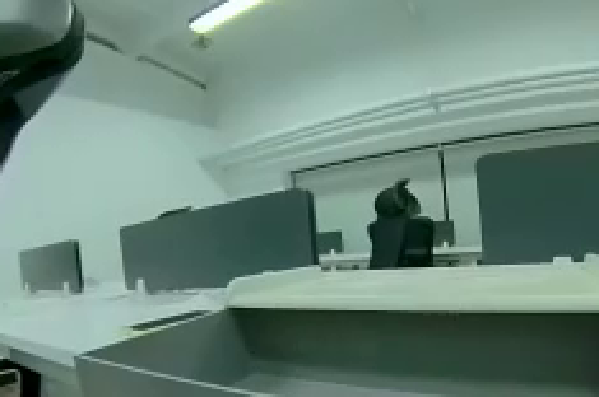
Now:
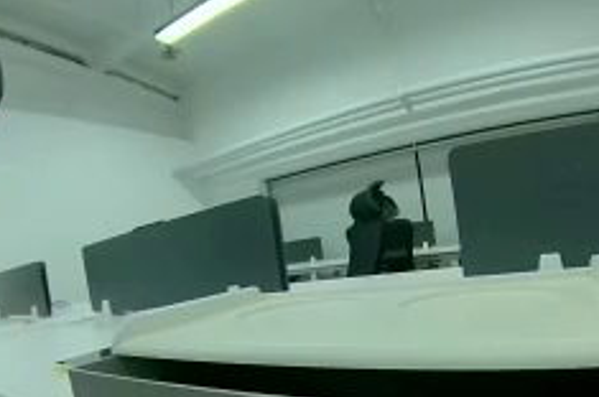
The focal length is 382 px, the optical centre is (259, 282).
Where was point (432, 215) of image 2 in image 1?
[453, 215]
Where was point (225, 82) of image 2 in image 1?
[255, 73]
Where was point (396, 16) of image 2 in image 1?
[428, 17]
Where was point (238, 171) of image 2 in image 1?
[263, 162]
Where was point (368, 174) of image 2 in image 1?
[394, 171]
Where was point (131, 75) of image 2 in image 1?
[162, 61]
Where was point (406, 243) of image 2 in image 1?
[427, 241]
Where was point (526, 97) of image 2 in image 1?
[553, 105]
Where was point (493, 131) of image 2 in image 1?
[519, 135]
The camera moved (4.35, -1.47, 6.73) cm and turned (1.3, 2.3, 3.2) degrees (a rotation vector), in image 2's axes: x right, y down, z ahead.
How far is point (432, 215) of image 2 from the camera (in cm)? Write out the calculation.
Same point in image 1: (453, 215)
Lens distortion: too large to triangulate
Estimated depth ≈ 371.5 cm
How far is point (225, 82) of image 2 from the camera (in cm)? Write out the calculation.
Same point in image 1: (255, 73)
Lens distortion: too large to triangulate
Estimated depth ≈ 428.2 cm
